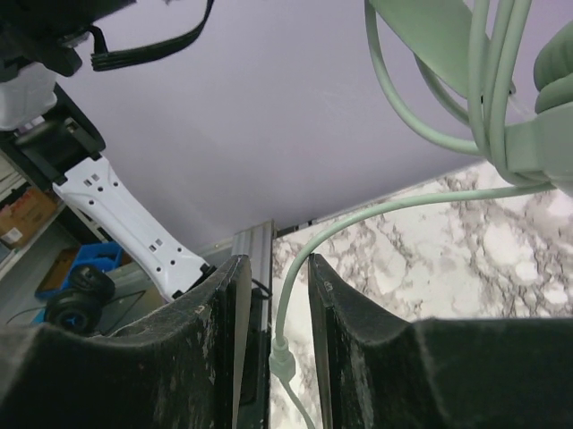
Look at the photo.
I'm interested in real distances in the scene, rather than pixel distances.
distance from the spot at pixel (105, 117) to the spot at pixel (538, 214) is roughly 71.9 cm
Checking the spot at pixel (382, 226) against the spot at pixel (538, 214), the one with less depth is the spot at pixel (538, 214).
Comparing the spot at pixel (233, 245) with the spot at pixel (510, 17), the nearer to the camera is the spot at pixel (510, 17).
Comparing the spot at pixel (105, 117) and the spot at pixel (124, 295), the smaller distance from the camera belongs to the spot at pixel (105, 117).
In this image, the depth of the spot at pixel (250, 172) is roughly 69.1 cm.
